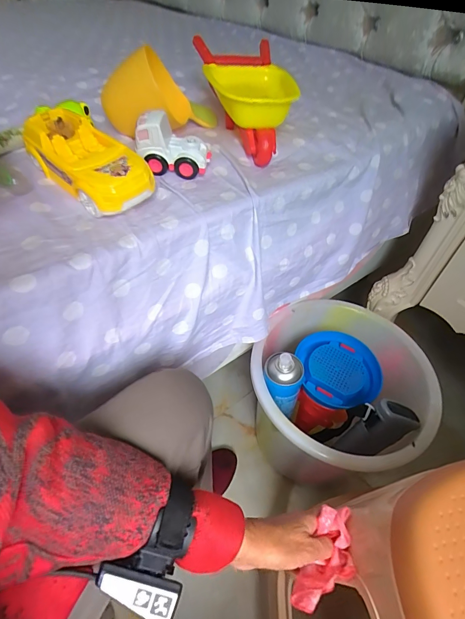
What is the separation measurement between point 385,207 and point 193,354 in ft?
1.442

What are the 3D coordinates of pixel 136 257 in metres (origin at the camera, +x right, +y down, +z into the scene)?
(-0.108, -0.059, 0.376)

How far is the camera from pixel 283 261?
0.516 m

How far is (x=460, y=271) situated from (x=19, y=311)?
690 mm

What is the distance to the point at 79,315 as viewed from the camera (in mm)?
358

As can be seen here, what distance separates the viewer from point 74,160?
1.289 ft

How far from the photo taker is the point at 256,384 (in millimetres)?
543

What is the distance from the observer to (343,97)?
64.2cm

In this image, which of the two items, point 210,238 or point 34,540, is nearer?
point 34,540

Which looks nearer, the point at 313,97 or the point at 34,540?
the point at 34,540

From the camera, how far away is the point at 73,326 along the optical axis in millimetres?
360

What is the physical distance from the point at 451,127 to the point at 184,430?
29.04 inches

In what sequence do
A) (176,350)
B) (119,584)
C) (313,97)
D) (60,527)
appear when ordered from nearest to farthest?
(60,527) → (119,584) → (176,350) → (313,97)

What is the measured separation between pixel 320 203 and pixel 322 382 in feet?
1.011

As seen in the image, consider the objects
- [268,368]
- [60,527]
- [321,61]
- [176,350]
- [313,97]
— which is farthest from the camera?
[321,61]

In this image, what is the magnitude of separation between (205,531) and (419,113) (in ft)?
2.465

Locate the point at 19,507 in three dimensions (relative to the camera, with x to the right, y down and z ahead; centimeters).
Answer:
(-15.0, 14.0, 23.5)

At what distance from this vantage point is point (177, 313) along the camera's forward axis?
43.7 cm

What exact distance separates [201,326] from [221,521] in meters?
0.258

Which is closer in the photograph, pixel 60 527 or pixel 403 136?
pixel 60 527

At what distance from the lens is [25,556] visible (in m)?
0.254

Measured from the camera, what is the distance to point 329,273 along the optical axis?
0.601 metres

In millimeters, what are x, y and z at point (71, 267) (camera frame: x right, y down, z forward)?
(-165, -43, 341)
